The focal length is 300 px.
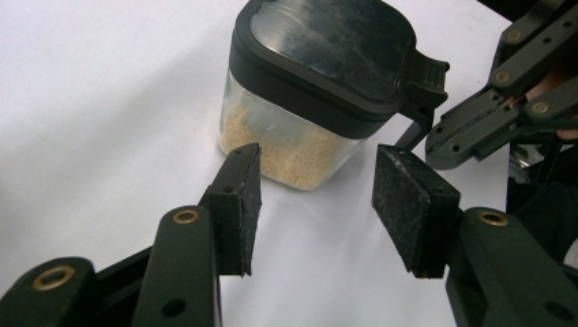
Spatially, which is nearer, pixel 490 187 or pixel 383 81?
pixel 383 81

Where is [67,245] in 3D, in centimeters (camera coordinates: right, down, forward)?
(-10.3, 3.8, 13.7)

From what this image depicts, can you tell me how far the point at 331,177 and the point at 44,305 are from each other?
164 millimetres

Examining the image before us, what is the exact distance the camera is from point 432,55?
29.2 cm

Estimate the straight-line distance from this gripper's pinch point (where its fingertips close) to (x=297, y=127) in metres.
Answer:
0.029

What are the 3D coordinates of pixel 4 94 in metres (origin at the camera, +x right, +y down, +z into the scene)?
(-0.154, -0.037, 0.160)

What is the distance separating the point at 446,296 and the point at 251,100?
0.167 metres

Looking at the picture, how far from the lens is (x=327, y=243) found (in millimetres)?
175

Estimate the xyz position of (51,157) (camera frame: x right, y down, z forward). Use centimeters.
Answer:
(-12.4, -0.3, 15.2)

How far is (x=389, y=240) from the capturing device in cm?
18.8

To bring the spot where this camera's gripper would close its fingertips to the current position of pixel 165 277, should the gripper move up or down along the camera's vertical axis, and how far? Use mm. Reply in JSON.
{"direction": "down", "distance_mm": 19}

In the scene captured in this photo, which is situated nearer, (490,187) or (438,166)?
(438,166)

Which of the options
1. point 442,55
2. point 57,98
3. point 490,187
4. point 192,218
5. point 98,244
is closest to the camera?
point 192,218

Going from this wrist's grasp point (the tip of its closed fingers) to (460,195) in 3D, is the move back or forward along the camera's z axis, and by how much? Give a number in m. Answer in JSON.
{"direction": "back", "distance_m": 0.040}

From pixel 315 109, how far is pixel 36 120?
5.99 inches

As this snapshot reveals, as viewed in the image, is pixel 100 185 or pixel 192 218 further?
pixel 100 185

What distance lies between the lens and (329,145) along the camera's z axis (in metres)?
0.138

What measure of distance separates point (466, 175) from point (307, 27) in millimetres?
186

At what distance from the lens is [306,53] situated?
0.114 metres

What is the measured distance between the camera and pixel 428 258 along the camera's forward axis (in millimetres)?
78

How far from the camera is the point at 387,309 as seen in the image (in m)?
0.168

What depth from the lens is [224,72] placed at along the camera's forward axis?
0.210 metres

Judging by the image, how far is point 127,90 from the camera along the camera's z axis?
0.597 ft

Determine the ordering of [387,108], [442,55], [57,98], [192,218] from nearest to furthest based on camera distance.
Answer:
[192,218]
[387,108]
[57,98]
[442,55]

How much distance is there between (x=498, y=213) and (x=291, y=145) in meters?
0.093

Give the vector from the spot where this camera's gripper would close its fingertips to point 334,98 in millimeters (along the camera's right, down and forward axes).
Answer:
(7, -27, 1)

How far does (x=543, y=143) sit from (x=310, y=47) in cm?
145.4
